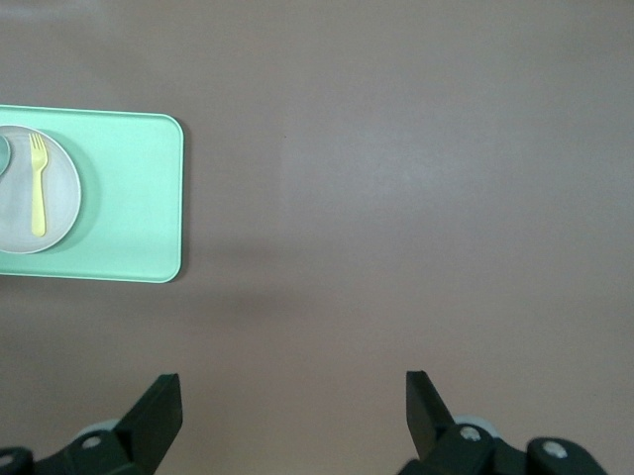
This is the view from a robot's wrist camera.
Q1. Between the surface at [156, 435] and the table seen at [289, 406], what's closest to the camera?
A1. The surface at [156, 435].

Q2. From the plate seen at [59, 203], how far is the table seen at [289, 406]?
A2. 499 mm.

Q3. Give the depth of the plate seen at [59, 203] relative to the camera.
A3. 606 mm.

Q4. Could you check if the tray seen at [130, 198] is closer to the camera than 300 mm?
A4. No.

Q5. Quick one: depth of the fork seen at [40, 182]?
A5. 602 mm.

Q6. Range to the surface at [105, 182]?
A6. 605 mm.

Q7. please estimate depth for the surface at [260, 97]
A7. 596 mm.

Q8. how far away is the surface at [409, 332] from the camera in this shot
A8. 630 mm.

